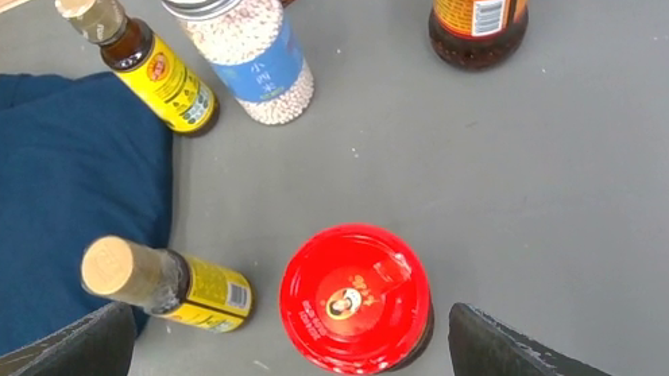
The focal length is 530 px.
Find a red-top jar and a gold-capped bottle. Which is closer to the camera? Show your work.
Red-top jar: pixel (355, 305), depth ≈ 22.6 cm
Gold-capped bottle: pixel (136, 55), depth ≈ 32.5 cm
Compare the depths: 22.6 < 32.5
Closer: red-top jar
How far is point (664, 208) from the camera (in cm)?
32.6
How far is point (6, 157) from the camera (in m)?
0.429
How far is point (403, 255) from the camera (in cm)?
22.6
